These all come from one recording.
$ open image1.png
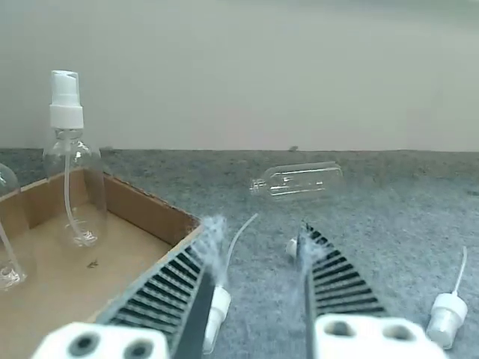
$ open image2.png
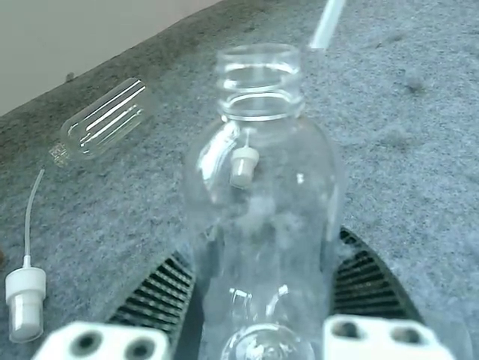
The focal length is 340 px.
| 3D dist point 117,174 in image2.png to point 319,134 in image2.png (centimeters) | 18.3 |
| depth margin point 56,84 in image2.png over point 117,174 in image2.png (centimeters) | 13.7 |
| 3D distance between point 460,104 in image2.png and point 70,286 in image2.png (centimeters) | 34.3 |
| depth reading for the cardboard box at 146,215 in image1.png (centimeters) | 31.4 |
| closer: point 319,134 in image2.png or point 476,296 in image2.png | point 476,296 in image2.png |
